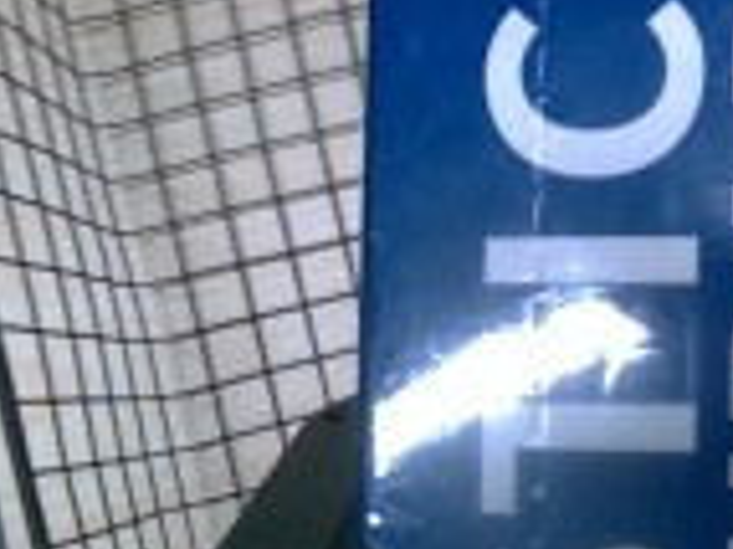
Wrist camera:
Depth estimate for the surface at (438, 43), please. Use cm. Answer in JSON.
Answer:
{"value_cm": 8.0}
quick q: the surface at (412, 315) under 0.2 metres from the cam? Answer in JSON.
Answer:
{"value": true}
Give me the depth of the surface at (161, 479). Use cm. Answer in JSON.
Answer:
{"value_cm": 27.3}
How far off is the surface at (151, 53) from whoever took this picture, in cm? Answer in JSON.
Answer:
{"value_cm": 28.3}
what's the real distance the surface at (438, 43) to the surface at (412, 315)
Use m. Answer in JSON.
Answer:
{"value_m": 0.019}
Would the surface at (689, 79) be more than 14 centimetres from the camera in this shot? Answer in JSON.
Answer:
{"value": false}
